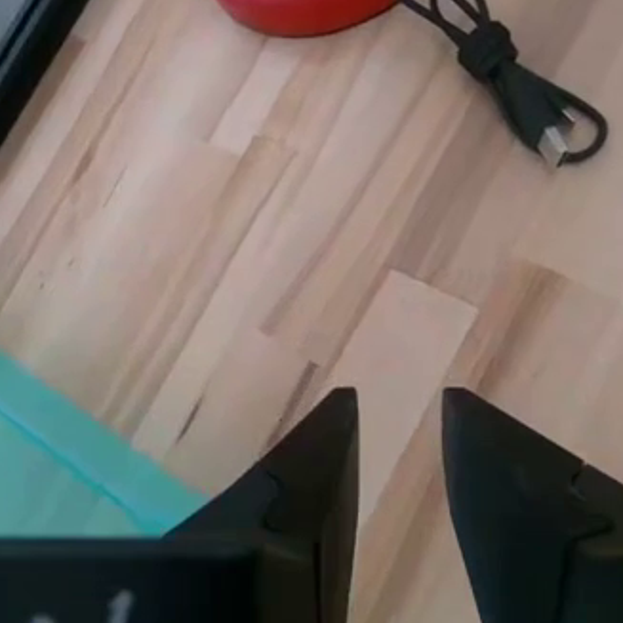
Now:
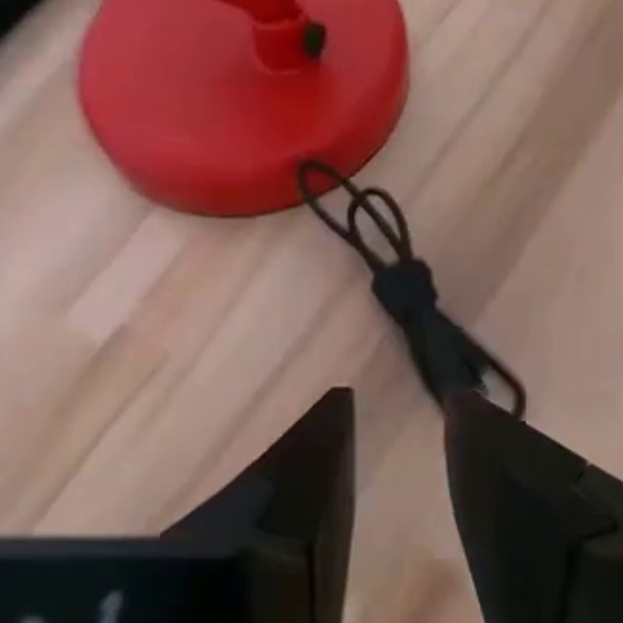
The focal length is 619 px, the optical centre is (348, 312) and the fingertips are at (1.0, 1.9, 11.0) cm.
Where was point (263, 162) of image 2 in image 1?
out of view
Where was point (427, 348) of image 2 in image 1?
[513, 97]
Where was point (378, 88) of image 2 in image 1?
out of view
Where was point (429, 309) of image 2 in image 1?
[511, 64]
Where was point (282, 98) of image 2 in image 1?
out of view
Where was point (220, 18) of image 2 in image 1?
out of view
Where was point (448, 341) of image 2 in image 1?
[532, 88]
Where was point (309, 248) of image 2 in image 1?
[401, 45]
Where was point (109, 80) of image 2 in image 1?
out of view
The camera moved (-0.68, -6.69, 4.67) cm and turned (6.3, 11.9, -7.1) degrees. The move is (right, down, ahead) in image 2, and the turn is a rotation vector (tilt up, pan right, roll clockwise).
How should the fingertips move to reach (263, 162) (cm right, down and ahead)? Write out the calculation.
In image 1: out of view, so can't triangulate
Depth by eye ≈ 24.0 cm
Right of the camera = (x - centre x) * depth / focal length = (263 - 348) * 24.0 / 619 = -3.3 cm
Down from the camera = (y - centre y) * depth / focal length = (162 - 312) * 24.0 / 619 = -5.8 cm
From the fingertips = (right, down, depth) - fingertips = (-3.3, -5.8, 24.0) - (1.0, 1.9, 11.0) = (-4.3, -7.7, 13.0) cm
Is that point where the fingertips would close? no
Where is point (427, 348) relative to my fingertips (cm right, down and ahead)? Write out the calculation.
In image 1: (513, 97)
Lens distortion: small
With the camera's turn undone = (513, 97) rotated by (-6.3, -11.9, 7.1) degrees = (397, 190)
Shift in y = 190 - 348 = -158 px
Pixels from centre = 190 - 312 = -122 px
Depth = (focal length * move down - pixels from centre * move ahead) / shift = (619 * (-6.69) - (-122) * 4.67) / (-158) = (-4141.11 - (-569.74)) / (-158) = -3571.37 / (-158) = 22.6 cm
Right of the camera = (x - centre x) * depth / focal length = (427 - 348) * 22.6 / 619 = 2.9 cm
Down from the camera = (y - centre y) * depth / focal length = (348 - 312) * 22.6 / 619 = 1.3 cm
From the fingertips = (right, down, depth) - fingertips = (2.9, 1.3, 22.6) - (1.0, 1.9, 11.0) = (1.9, -0.6, 11.6) cm
Is that point where the fingertips would close? no
